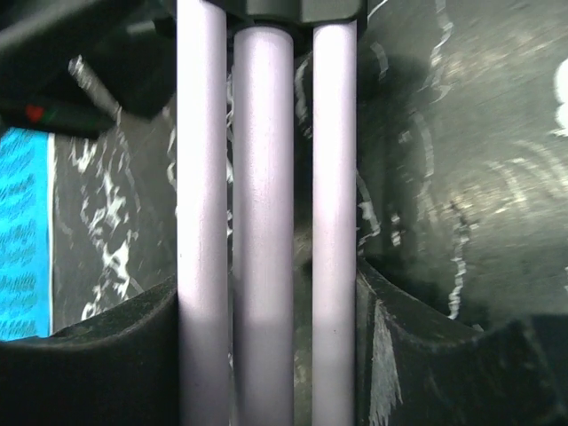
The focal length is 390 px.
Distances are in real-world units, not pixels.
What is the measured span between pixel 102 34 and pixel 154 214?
0.120m

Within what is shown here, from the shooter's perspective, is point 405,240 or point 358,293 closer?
point 358,293

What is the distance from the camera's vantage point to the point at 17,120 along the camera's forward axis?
137 millimetres

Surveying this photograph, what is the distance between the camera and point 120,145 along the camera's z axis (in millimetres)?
252

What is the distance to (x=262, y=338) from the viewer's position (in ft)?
0.336

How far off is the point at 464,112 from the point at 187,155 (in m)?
0.096

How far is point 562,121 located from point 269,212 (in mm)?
95

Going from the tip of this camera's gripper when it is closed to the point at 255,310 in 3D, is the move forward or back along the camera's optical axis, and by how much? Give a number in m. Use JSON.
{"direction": "back", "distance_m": 0.060}

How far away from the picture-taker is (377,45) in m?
0.153

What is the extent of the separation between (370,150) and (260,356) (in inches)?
3.61

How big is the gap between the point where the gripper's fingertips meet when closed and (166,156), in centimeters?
11.2

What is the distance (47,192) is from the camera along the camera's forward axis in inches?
12.00

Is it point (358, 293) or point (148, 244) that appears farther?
point (148, 244)

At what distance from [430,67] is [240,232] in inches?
3.75

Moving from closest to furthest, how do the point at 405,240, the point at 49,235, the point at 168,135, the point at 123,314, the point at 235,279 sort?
the point at 123,314 < the point at 235,279 < the point at 405,240 < the point at 168,135 < the point at 49,235

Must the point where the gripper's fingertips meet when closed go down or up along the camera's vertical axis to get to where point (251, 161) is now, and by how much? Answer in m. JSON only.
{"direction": "up", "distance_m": 0.033}

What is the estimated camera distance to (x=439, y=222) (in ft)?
0.440

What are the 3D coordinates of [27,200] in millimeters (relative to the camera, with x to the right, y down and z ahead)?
(-211, -11, 324)

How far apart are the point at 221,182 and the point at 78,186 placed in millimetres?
222

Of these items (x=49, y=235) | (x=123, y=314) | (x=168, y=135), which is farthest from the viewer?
(x=49, y=235)

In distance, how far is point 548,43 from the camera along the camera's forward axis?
0.119 meters

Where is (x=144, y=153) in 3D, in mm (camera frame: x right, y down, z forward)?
(-84, -36, 236)

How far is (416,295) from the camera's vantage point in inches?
5.39

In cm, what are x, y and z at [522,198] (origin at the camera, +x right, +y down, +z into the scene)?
(7.7, -0.5, 12.0)

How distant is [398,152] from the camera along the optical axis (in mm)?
145

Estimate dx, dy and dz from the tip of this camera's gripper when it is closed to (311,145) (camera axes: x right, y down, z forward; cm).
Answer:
(1.4, -4.8, 1.8)

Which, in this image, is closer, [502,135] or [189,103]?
[189,103]
